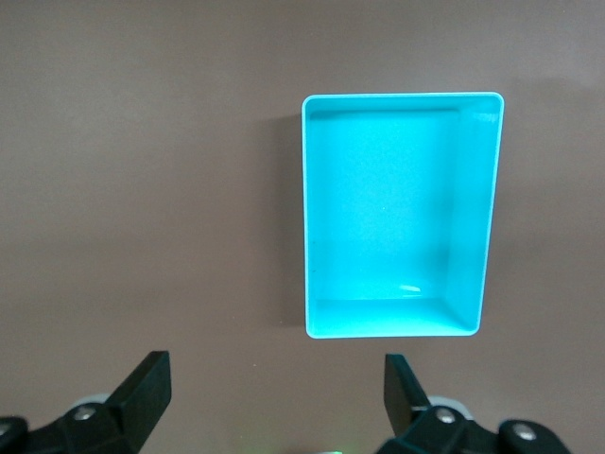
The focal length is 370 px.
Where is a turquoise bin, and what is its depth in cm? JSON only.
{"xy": [400, 165], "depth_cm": 54.5}
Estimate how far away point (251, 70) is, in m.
0.517
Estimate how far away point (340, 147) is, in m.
0.540
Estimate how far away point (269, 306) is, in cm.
60.2
